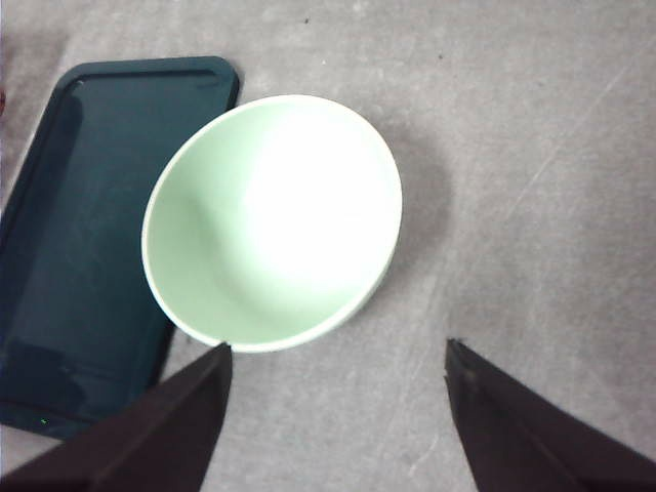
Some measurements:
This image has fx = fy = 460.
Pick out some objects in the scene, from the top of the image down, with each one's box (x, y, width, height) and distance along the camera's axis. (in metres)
dark green tray: [0, 57, 238, 382]; 0.292 m
light green bowl: [141, 95, 261, 257]; 0.293 m

